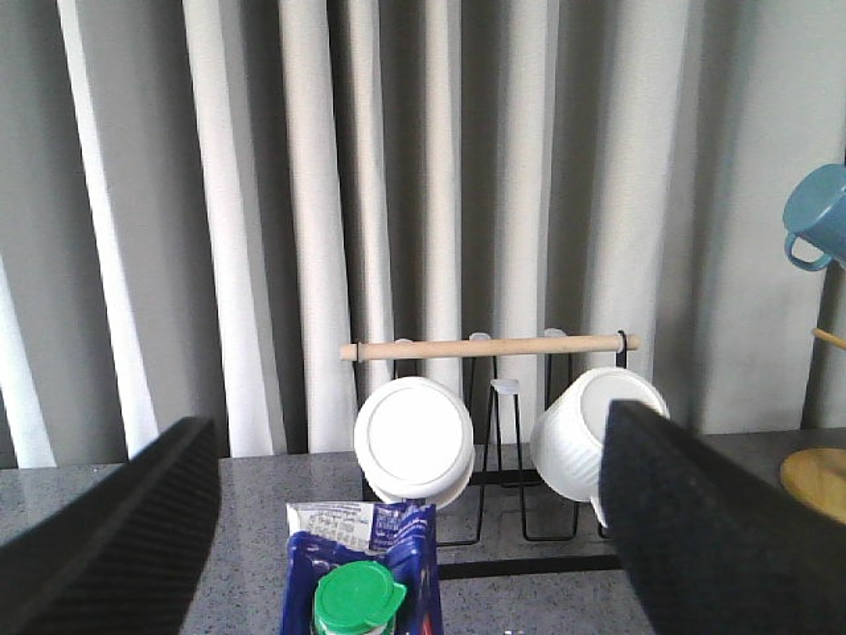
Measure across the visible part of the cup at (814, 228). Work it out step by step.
Real span ≈ 8.7 cm
Edge pixels: (814, 171), (814, 270)
Span in pixels = 270 - 171 = 99 px
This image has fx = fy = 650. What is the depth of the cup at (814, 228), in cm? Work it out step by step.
Distance = focal length × real span / span in pixels = 650 × 8.7 / 99 = 57.1 cm
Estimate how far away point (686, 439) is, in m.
0.09
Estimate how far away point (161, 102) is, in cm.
61.3
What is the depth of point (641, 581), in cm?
9.5
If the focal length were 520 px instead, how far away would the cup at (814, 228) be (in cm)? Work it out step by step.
Distance = focal length × real span / span in pixels = 520 × 8.7 / 99 = 45.7 cm
